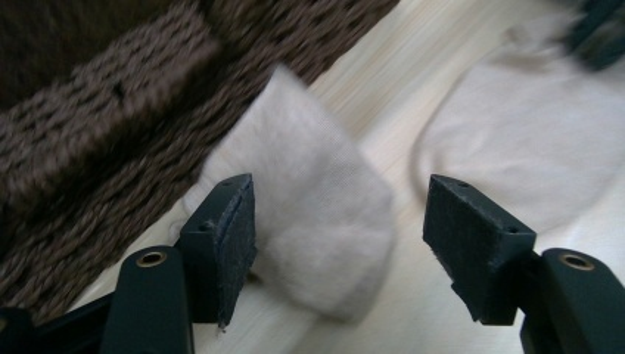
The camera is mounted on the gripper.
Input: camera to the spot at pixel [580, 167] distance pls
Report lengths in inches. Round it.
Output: 6 inches
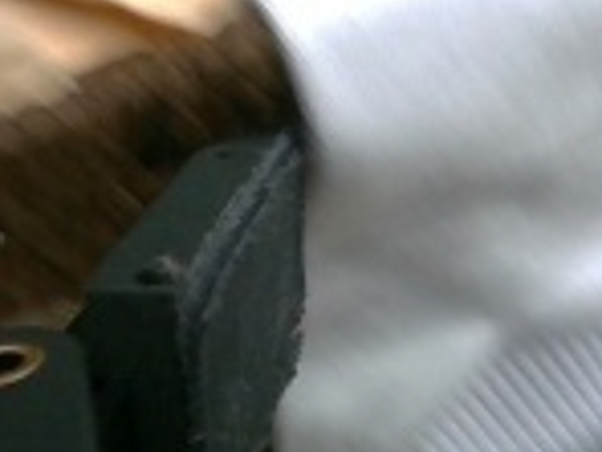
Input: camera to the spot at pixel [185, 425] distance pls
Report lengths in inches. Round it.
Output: 3 inches
